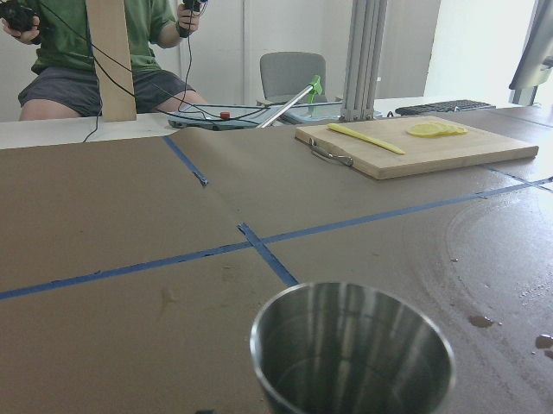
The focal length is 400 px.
Question: 60 centimetres — is the point at column 127, row 314 closer than that to the camera? Reply YES or NO.
Answer: YES

Question: What is the distance between the camera and the point at column 518, row 135?
Answer: I'd say 78.5 centimetres.

Question: In this picture, how far from the camera is the jigger located at column 354, row 354?
Answer: Its depth is about 19.0 centimetres.

Question: Distance of the point at column 400, row 172 from the lens?
Answer: Around 53.7 centimetres.

Question: Distance from camera: which is greater, the point at column 158, row 185 or the point at column 297, row 281?
Answer: I'd go with the point at column 158, row 185.

Question: depth from camera for the point at column 346, row 84
Answer: I'd estimate 80.5 centimetres.

